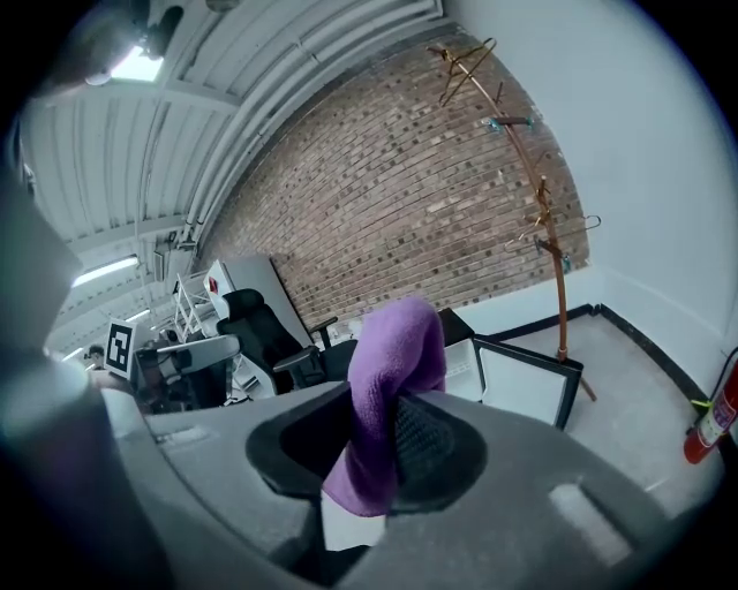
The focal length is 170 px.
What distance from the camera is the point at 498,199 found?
865 millimetres

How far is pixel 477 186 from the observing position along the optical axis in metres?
0.883

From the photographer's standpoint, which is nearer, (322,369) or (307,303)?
(322,369)

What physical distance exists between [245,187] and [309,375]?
2063mm

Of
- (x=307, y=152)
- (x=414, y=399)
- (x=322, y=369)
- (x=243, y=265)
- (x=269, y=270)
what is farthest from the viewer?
(x=269, y=270)

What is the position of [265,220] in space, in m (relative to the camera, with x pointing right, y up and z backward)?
(-1.089, 0.785, -1.548)

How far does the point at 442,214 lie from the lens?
1031 mm

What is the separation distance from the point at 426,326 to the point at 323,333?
1.272 m

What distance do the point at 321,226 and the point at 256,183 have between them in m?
0.979

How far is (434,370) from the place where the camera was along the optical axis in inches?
4.00

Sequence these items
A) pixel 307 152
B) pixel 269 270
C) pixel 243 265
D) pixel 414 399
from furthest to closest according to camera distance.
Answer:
pixel 269 270, pixel 243 265, pixel 307 152, pixel 414 399

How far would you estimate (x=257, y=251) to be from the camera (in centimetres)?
174.1

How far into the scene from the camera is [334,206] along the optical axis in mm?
1262

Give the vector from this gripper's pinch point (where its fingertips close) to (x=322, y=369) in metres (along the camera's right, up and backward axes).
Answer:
(-0.285, -0.377, -0.861)

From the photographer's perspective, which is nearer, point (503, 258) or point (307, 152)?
point (503, 258)

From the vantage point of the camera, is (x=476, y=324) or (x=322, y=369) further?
(x=476, y=324)

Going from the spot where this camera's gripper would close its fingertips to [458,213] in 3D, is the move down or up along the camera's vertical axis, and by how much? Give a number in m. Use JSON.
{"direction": "up", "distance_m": 0.589}

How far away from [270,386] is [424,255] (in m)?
1.891

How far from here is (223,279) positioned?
1.187m

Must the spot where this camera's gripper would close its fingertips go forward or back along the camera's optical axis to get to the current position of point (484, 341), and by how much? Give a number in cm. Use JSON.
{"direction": "forward", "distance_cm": 47.2}

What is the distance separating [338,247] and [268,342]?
886 mm

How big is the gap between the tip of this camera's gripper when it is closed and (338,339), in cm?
172.9

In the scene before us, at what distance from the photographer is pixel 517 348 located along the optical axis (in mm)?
463

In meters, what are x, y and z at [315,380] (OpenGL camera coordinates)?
(-0.315, -0.471, -0.895)

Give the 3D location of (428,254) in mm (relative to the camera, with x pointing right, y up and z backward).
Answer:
(393, 297, -1156)

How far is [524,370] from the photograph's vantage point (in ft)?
1.430

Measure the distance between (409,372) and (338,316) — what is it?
1.591m
